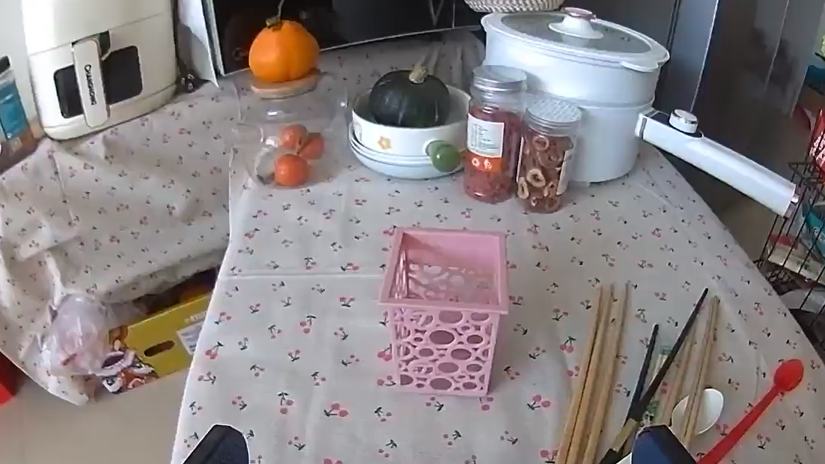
After a quarter turn counterclockwise, is the long handle located at (749, 419) below or above the squash located at (409, 98)?

Above

If I poke the long handle located at (749, 419) on its right side, will it slide toward the centre of the photo?

Yes

If the camera were centred on the squash located at (409, 98) and should pan to centre the red spoon located at (787, 375), which pan direction would be an error, left or right?

Left

Consider two claims. First: the red spoon located at (787, 375) is farther from the lens than the squash located at (409, 98). Second: the squash located at (409, 98) is farther from the lens than the red spoon located at (787, 375). Which one is wrong, the second claim or the first claim?

The first claim

Suppose a depth sensor read the long handle located at (749, 419) as exactly as far away as the squash located at (409, 98), and the reading for the squash located at (409, 98) was accurate. Was the reading for the long handle located at (749, 419) too high or too low?

Too high

